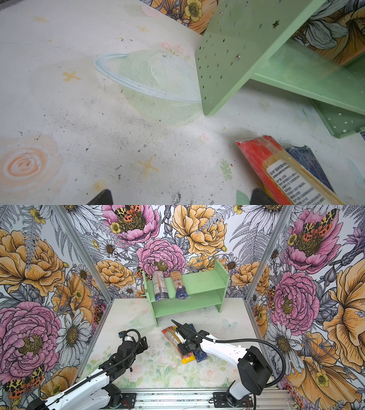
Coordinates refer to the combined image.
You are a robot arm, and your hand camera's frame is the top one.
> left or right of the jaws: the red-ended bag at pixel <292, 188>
Right.
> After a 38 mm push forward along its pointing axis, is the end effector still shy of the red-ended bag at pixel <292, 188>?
Yes.
